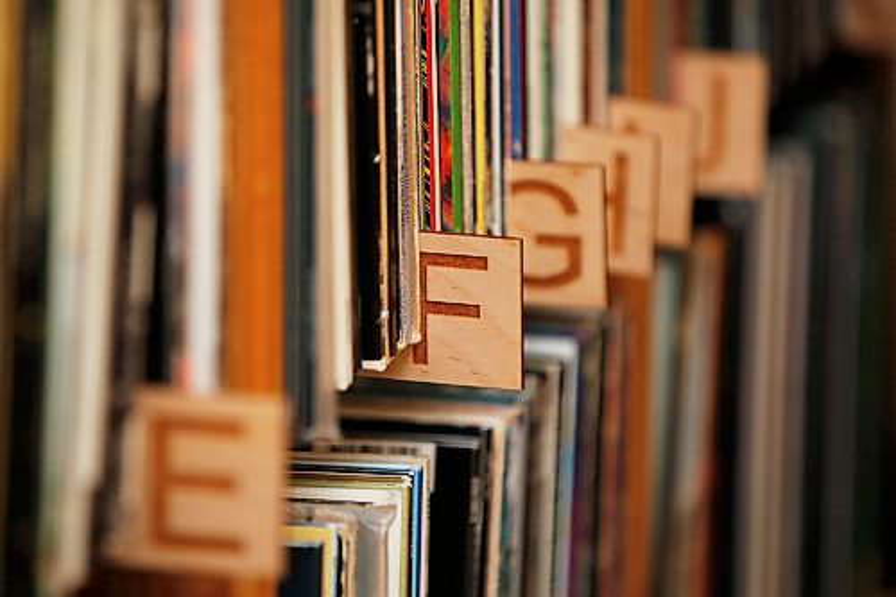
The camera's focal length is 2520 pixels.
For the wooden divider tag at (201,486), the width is 7.0 centimeters.
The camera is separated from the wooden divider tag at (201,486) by 99.3 centimeters.
